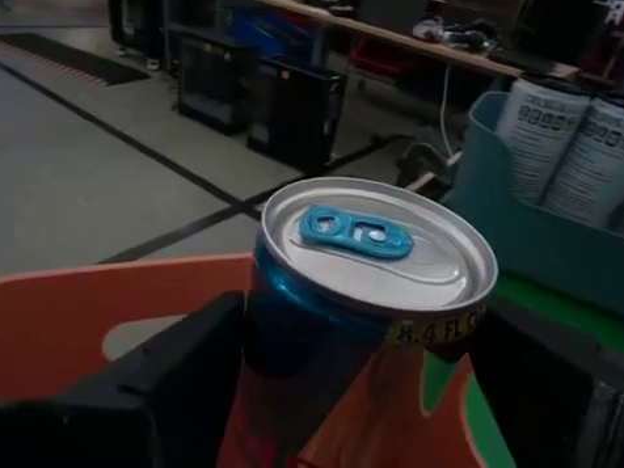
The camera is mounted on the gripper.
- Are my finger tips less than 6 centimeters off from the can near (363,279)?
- Yes
